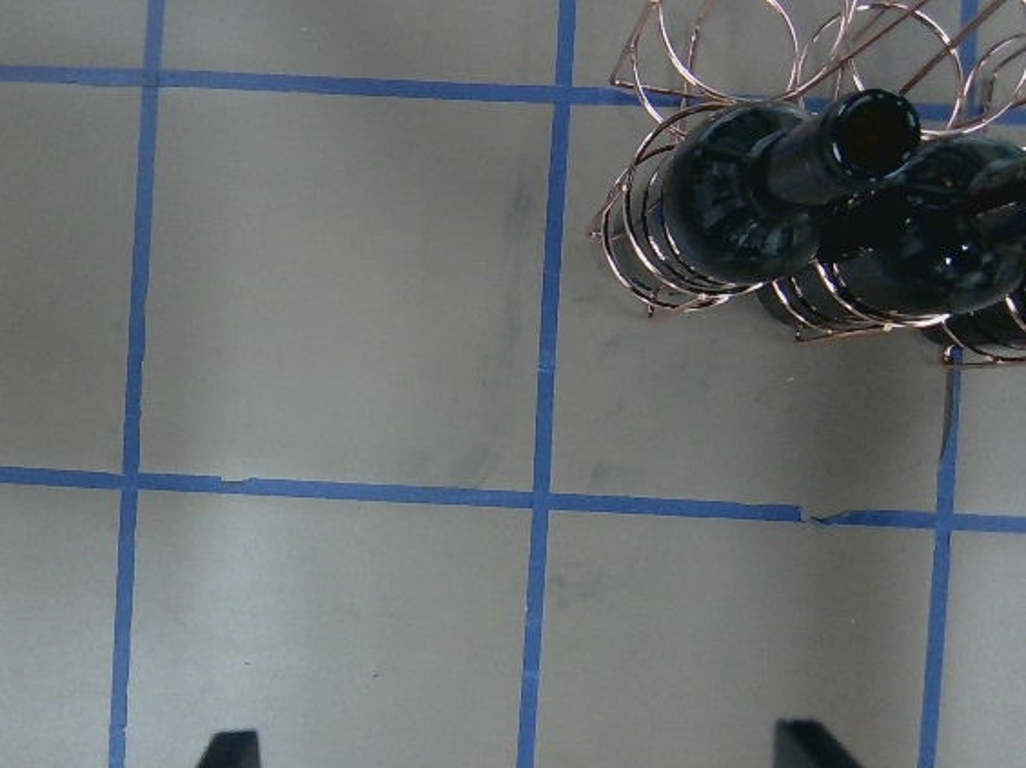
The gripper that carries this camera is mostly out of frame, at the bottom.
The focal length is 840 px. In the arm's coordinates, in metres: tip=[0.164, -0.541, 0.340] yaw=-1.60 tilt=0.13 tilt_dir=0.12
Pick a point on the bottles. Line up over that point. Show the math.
Bottles: pixel (754, 180)
Going straight down, the gripper lands at: (483, 553)
Error right in the picture ≈ 0.098 m
Error up in the picture ≈ 0.154 m
Picture right, in the arm's axes = (cos(yaw), sin(yaw)) = (cos(-1.60), sin(-1.60)) = (-0.029, -1.000)
Picture up, in the arm's axes = (-sin(yaw), cos(yaw)) = (1.000, -0.029)
Move = error right × picture right + error up × picture up = 0.098 × (-0.029, -1.000) + 0.154 × (1.000, -0.029) = (0.151, -0.102) m
Target = tip + move = (0.164, -0.541) + (0.151, -0.102) = (0.315, -0.643) m
Distance to move = √(0.151² + (-0.102)²) = 0.182 m
Lined up already (within 0.02 m)? 0.182 ≥ 0.02, so no
